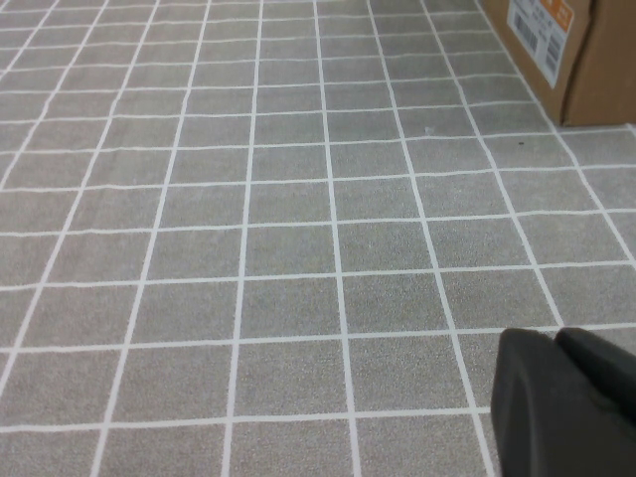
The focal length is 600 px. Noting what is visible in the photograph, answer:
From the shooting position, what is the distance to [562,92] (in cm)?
38.0

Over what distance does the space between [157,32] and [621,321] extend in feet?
1.39

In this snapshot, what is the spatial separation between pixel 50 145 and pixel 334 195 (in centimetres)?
18.9

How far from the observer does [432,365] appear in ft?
0.85

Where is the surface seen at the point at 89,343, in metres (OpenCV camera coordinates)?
(-0.100, 0.041, 0.271)

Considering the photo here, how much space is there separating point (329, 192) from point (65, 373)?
0.556 ft

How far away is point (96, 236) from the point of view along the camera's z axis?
325 mm

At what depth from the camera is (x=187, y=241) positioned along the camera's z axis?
31.9 centimetres

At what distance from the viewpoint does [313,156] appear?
37.6 centimetres

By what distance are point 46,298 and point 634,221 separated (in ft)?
1.00

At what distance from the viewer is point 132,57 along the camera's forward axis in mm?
481

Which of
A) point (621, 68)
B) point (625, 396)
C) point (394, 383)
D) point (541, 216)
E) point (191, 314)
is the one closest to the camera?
point (625, 396)

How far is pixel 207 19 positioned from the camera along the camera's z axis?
20.95 inches

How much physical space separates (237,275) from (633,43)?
10.40 inches

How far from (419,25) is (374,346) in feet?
1.14

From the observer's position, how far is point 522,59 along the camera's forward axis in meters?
0.44

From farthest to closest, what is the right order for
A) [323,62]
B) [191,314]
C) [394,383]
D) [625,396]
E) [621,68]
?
[323,62] → [621,68] → [191,314] → [394,383] → [625,396]

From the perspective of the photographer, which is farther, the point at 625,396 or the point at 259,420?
the point at 259,420

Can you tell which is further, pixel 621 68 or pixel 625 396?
pixel 621 68

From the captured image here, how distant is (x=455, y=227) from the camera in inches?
12.79

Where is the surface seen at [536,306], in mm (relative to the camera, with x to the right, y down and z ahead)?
(103, 25, 282)

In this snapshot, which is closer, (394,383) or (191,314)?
(394,383)

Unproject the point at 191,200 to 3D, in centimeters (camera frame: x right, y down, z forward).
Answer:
(-7.1, -3.0, 34.6)
